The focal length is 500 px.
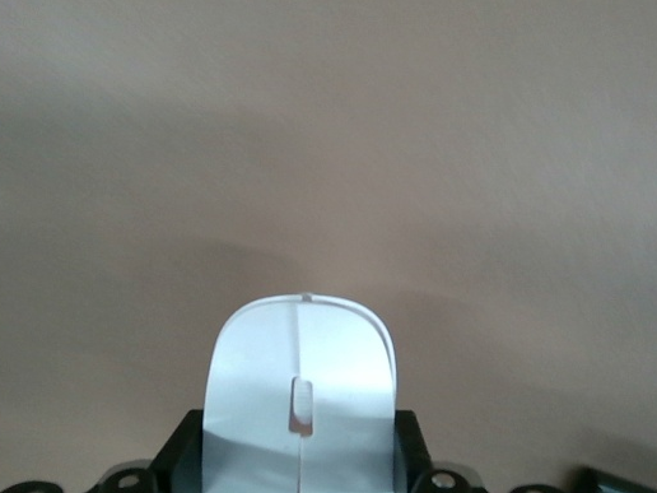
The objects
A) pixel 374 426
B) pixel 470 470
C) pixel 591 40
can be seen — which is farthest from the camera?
pixel 470 470

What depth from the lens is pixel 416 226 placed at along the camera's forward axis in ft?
0.685

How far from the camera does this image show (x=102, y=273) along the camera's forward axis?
223 mm

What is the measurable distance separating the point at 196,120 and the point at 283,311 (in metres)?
0.109

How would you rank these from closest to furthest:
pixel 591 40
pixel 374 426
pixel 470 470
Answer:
1. pixel 374 426
2. pixel 591 40
3. pixel 470 470

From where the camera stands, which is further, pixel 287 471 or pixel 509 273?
pixel 509 273

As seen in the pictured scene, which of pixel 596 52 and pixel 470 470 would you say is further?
pixel 470 470

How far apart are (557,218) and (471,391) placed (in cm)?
8.4

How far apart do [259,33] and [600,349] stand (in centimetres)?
19.6

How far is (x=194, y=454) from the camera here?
0.444 ft

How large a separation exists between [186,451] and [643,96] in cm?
20.8

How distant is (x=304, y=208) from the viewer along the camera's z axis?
0.692 feet

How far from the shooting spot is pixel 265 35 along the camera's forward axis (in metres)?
0.200

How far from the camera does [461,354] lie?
21.6cm

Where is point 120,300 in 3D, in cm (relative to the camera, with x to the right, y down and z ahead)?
(-9.5, 2.5, 22.4)

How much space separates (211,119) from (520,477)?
0.212m

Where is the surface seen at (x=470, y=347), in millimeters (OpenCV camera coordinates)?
(63, 44, 216)

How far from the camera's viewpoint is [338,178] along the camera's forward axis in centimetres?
20.8

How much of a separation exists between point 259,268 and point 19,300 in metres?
0.115

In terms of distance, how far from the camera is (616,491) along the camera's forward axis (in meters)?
0.213

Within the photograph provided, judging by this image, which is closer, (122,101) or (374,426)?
(374,426)

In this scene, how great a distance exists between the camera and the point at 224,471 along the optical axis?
0.447 feet

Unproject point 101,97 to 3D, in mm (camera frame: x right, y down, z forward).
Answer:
(-96, -63, 209)
